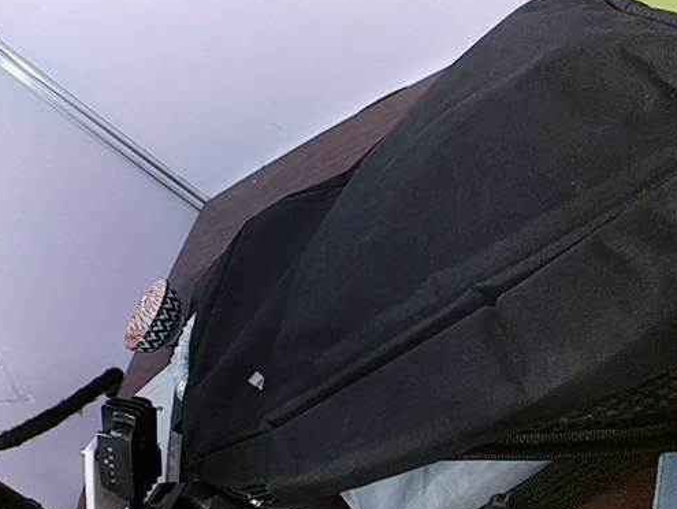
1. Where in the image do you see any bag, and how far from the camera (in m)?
(x=479, y=236), 0.174 meters
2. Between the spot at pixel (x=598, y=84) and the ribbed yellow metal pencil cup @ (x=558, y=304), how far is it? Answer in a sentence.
I don't see any ribbed yellow metal pencil cup in this image.
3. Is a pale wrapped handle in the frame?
No
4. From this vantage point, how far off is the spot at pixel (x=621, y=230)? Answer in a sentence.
The distance from the camera to the spot at pixel (x=621, y=230) comes out to 0.122 meters.
